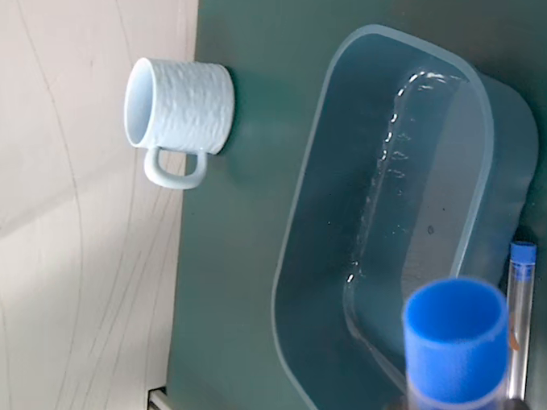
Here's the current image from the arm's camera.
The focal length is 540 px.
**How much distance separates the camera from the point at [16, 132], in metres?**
0.725 metres

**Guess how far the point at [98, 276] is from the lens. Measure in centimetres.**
78.5 centimetres

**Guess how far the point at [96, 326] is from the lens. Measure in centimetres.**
79.7 centimetres

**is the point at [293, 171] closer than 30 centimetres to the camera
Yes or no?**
no

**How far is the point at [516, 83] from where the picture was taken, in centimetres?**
31.9 centimetres

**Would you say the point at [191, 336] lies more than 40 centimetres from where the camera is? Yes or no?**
yes

